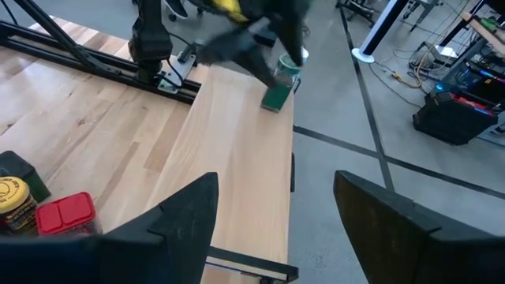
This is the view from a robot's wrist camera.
would 5.2 inches of forward travel leave the gripper short of the red-lidded container located at (65, 216)

Yes

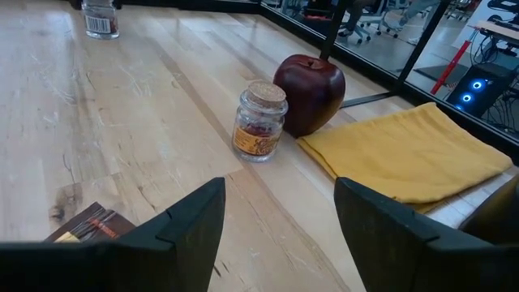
would 6 inches of forward travel leave the gripper short of the small cork-lidded jar located at (263, 105)

No

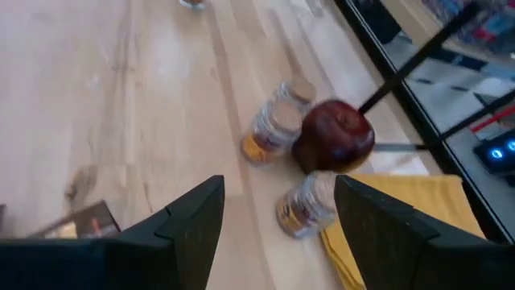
would 2 inches of forward travel leave the gripper short of the small jar located at (306, 206)

Yes

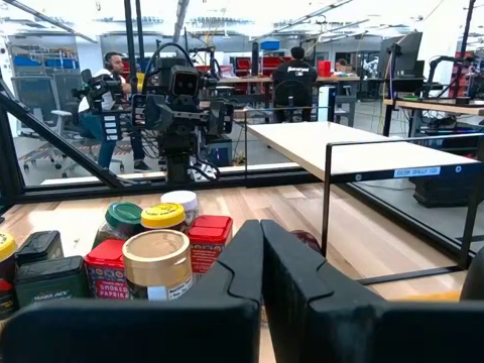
would 10 inches of forward travel leave the gripper short of the green-lidded spice jar located at (52, 278)

No

